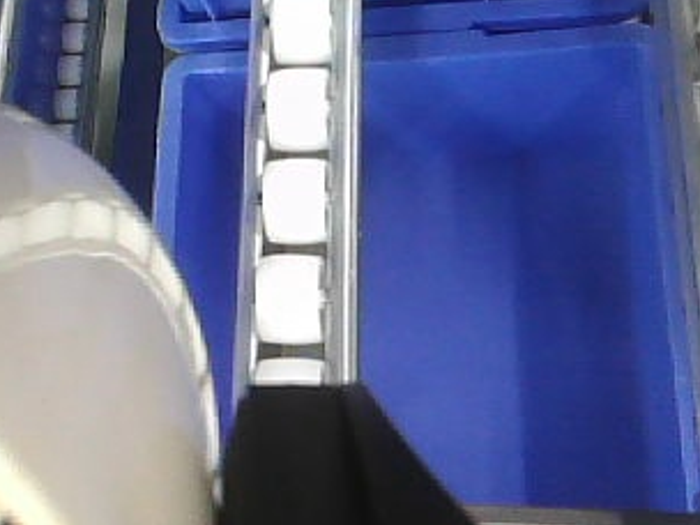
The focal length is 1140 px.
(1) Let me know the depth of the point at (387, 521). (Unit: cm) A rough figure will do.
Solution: 9 cm
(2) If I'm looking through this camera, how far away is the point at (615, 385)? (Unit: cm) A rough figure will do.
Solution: 83 cm
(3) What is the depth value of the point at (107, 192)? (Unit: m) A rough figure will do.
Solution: 0.12 m
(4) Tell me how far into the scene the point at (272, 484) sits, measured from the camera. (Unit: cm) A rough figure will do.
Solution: 10 cm
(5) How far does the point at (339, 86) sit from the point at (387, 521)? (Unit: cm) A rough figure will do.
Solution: 35 cm
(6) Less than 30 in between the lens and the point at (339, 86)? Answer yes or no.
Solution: yes
